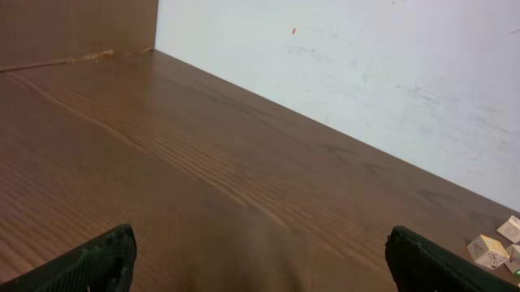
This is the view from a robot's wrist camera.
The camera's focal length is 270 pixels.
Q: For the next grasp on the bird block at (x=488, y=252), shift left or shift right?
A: right
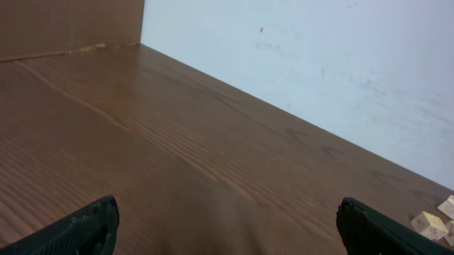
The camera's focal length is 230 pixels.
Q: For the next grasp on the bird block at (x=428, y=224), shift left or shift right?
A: right
